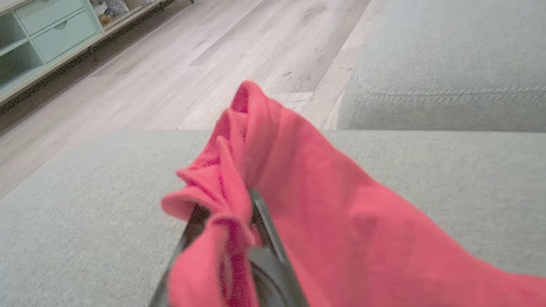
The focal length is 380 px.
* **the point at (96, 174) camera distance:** 0.404 metres
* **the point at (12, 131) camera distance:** 1.698 metres
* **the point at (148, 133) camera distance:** 0.482 metres
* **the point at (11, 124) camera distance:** 1.794 metres
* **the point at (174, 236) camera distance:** 0.274 metres
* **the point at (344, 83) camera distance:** 1.203 metres
